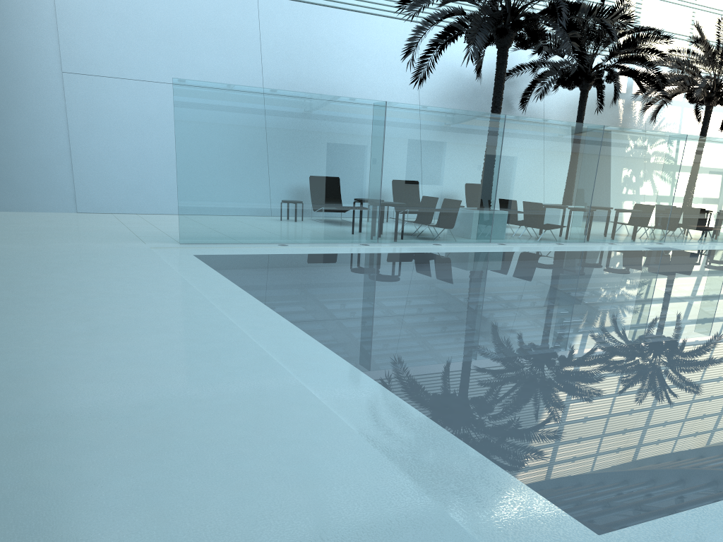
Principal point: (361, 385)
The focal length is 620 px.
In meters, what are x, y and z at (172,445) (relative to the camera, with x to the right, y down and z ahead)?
(-1.00, 0.32, 3.28)

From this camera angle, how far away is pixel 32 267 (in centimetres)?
793

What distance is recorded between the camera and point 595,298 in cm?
830

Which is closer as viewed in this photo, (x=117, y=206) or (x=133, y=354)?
(x=133, y=354)

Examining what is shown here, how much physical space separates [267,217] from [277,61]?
8.13 m

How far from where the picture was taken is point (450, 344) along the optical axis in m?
5.69

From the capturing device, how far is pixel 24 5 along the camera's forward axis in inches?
563

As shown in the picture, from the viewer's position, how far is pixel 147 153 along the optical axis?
622 inches

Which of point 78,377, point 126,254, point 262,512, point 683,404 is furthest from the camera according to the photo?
point 126,254

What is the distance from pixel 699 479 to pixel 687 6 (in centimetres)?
2750

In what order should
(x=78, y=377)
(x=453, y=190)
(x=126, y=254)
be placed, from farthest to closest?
(x=453, y=190) > (x=126, y=254) > (x=78, y=377)

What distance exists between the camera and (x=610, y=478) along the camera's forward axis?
3.29 meters

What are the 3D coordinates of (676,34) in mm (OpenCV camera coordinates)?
(12048, -13461, 23578)

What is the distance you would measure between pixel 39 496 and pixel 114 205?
48.0 feet

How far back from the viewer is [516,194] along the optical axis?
1364 centimetres

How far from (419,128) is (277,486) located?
35.6 feet

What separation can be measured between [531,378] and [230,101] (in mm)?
8174

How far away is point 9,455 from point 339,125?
9883 mm

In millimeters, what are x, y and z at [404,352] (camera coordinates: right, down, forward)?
(377, -286, 5342)

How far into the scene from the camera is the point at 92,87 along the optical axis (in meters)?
15.1

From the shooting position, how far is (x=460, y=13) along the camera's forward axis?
43.2 ft

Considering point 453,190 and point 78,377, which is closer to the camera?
point 78,377

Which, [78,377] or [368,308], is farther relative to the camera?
[368,308]
